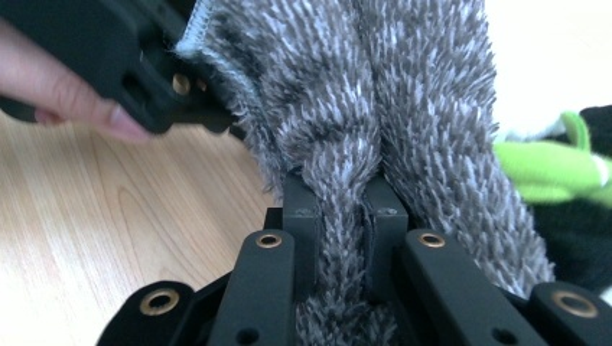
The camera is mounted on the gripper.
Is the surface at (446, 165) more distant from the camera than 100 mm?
No

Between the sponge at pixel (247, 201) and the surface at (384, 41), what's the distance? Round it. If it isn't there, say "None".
None

